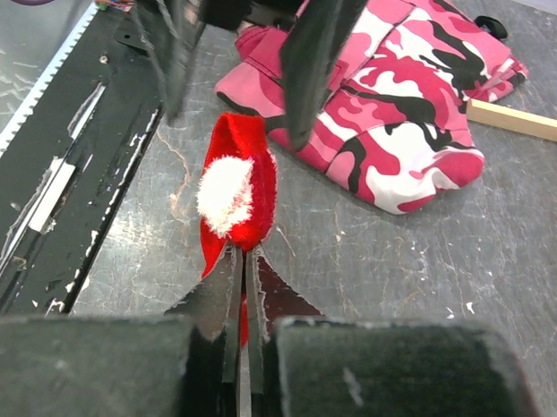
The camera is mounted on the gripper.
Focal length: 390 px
To center on the pink camouflage cloth at pixel (421, 61), the arm must translate right.
From where the picture was taken, the pink camouflage cloth at pixel (421, 61) is about 0.443 meters away.
